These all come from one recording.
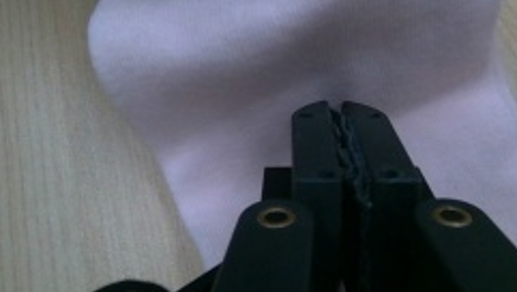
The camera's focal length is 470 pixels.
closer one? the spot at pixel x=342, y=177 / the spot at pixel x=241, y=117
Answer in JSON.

{"answer": "spot at pixel x=342, y=177"}

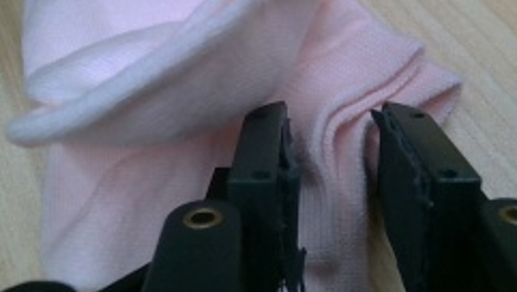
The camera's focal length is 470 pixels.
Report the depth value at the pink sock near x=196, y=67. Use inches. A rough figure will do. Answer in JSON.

{"answer_in": 3}

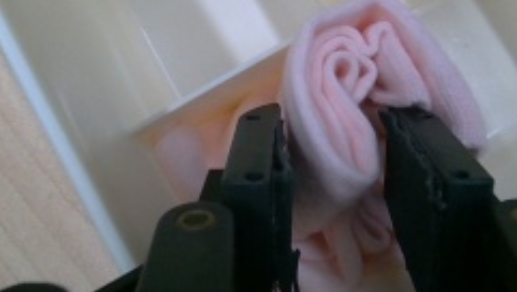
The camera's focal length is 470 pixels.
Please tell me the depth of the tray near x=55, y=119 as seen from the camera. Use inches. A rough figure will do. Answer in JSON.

{"answer_in": 3}

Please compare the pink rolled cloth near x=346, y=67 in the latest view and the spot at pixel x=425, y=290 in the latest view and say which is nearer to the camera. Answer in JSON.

{"answer": "spot at pixel x=425, y=290 in the latest view"}

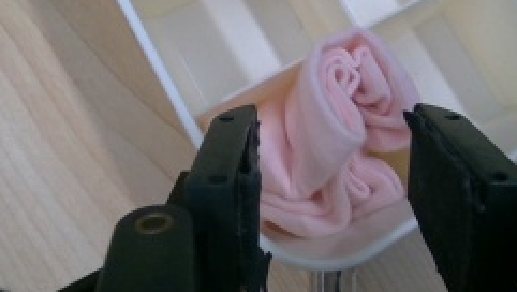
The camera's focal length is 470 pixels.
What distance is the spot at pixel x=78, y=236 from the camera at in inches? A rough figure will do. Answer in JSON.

{"answer_in": 8}

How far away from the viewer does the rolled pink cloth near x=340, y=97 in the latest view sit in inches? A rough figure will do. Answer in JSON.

{"answer_in": 6}

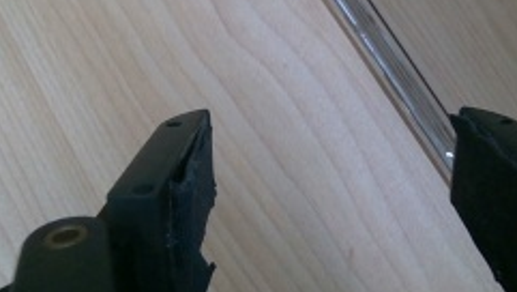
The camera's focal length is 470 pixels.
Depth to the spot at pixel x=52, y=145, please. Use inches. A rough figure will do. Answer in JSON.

{"answer_in": 7}

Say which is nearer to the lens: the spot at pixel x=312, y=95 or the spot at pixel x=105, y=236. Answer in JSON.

{"answer": "spot at pixel x=105, y=236"}

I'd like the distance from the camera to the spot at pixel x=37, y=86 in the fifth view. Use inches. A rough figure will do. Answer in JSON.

{"answer_in": 7}

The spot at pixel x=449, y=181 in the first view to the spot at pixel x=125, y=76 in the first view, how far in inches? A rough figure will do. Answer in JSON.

{"answer_in": 3}

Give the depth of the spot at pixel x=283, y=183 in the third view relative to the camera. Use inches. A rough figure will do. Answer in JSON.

{"answer_in": 3}

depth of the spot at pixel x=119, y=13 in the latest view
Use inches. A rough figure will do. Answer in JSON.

{"answer_in": 7}

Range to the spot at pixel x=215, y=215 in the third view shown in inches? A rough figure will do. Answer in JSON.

{"answer_in": 3}

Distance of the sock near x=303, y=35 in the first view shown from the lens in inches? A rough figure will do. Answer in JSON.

{"answer_in": 4}

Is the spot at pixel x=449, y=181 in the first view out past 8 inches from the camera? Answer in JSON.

{"answer": false}

